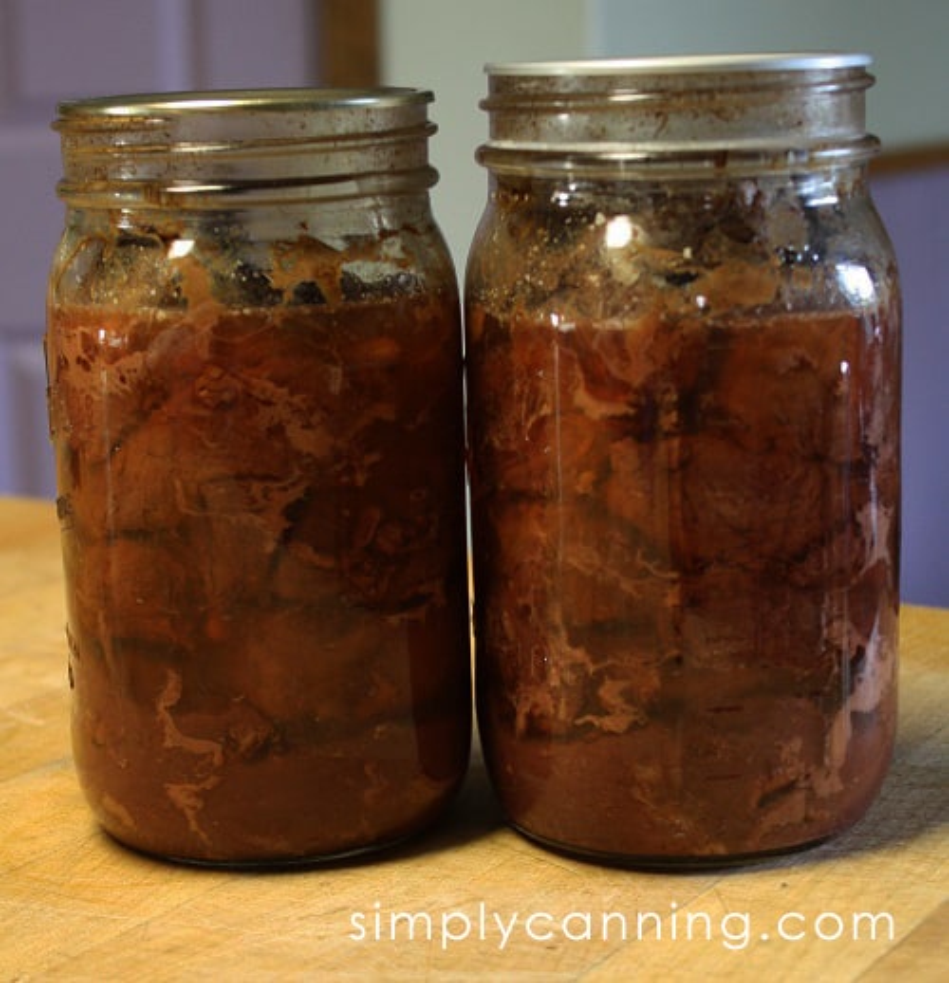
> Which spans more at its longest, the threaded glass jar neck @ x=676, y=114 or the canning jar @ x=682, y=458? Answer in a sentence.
The canning jar is the bigger object.
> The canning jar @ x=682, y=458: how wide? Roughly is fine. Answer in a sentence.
I'd say 10 centimeters.
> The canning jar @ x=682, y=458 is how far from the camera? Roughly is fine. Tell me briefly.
Depth: 60 centimeters.
